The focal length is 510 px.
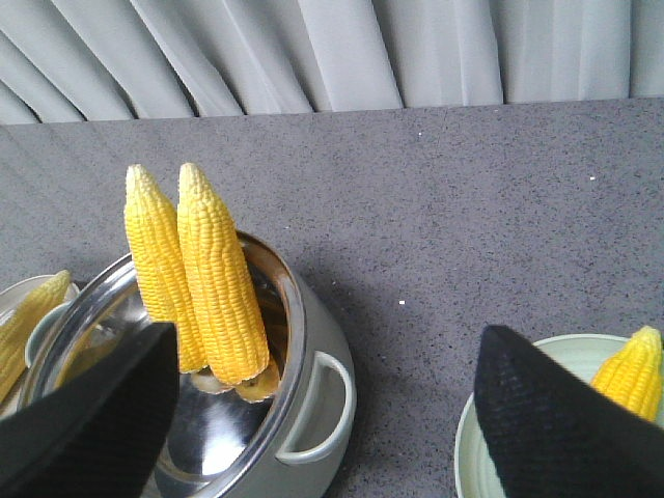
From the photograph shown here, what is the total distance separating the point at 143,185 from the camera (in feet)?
1.310

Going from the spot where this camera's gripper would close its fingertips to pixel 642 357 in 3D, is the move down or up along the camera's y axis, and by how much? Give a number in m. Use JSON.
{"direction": "down", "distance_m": 0.050}

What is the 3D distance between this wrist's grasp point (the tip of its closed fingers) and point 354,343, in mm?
359

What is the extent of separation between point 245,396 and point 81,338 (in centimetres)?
14.6

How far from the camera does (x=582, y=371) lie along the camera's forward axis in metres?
0.379

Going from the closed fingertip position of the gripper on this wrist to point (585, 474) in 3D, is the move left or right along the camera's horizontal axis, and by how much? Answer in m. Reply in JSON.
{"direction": "right", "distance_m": 0.036}

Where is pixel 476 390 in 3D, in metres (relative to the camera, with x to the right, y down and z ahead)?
(0.033, 0.035, 0.118)

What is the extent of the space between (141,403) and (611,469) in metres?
0.076

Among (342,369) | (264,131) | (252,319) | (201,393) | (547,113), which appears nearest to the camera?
(342,369)

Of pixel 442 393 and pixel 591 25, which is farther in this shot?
pixel 591 25

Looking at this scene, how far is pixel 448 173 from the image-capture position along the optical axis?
21.74 inches

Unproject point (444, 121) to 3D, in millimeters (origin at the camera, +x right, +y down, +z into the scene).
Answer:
(131, -134, 601)

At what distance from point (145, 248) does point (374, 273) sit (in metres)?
0.217

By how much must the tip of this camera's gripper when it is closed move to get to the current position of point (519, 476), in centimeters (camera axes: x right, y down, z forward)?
(3.5, 1.5, -2.3)

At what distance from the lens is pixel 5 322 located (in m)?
0.577

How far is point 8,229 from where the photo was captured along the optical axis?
2.561 ft

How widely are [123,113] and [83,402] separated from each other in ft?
2.828

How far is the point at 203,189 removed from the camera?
385 millimetres

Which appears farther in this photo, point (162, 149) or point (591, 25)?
point (162, 149)

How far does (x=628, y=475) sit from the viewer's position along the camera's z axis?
6.4cm

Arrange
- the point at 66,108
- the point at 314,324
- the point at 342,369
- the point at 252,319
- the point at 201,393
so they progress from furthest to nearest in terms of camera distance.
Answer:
the point at 66,108 → the point at 201,393 → the point at 252,319 → the point at 314,324 → the point at 342,369

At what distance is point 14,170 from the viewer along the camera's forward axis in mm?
881

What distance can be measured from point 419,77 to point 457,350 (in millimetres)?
339

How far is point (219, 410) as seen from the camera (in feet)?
1.474

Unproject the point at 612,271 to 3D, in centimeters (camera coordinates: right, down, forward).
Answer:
(23.2, 2.9, 43.0)

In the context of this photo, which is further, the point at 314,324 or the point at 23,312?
the point at 23,312

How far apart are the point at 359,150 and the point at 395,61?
0.112 metres
